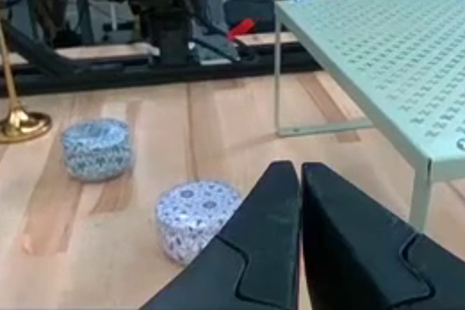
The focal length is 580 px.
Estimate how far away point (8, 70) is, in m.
0.600
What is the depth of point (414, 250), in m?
0.071
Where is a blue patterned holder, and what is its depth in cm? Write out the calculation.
Position in the image: (97, 139)
Endpoints: (64, 156), (130, 145)
Size in the image = √((130 - 64)² + (156 - 145)²) = 67 px
Actual size ≈ 5.8 cm
Distance = focal length × actual size / size in the image = 580 × 5.8 / 67 = 50.2 cm
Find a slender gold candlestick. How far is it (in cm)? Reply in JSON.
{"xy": [25, 125], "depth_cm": 62.5}
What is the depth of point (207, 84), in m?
0.738
